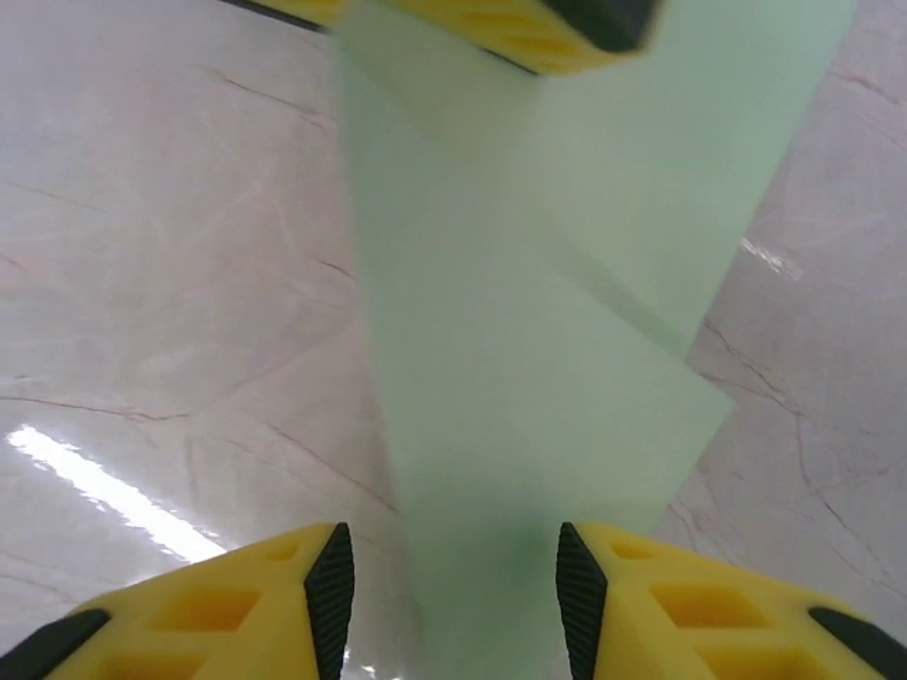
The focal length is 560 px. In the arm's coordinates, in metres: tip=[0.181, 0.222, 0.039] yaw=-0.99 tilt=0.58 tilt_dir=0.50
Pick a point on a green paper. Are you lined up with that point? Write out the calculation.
Green paper: at (536, 414)
Where the gripper would land: (447, 515)
Gap right in the image ≈ 0.021 m
Gap up in the image ≈ 0.022 m
Image right, in the arm's axes = (cos(yaw), sin(yaw)) = (cos(-0.99), sin(-0.99)) = (0.549, -0.836)
Image up, in the arm's axes = (-sin(yaw), cos(yaw)) = (0.836, 0.549)
Move = gap right × image right + gap up × image up = 0.021 × (0.549, -0.836) + 0.022 × (0.836, 0.549) = (0.030, -0.005) m
Target = tip + move = (0.181, 0.222) + (0.030, -0.005) = (0.211, 0.217) m
Length of the move = √(0.030² + (-0.005)²) = 0.030 m
Lined up (within 0.02 m)? 0.030 ≥ 0.02, so no
